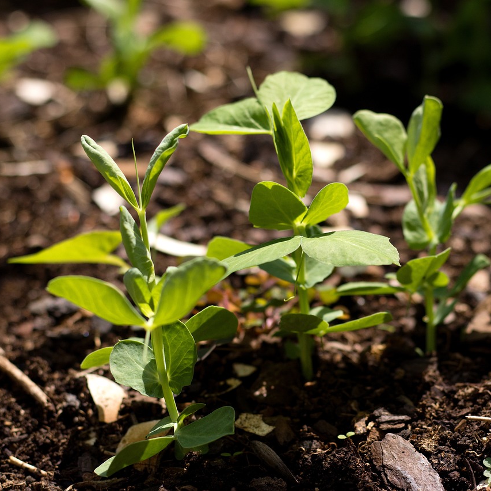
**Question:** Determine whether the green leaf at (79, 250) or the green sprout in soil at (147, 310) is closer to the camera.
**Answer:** the green sprout in soil

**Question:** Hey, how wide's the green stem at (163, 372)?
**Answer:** 0.3 cm

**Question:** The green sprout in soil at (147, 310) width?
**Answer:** 5.9 cm

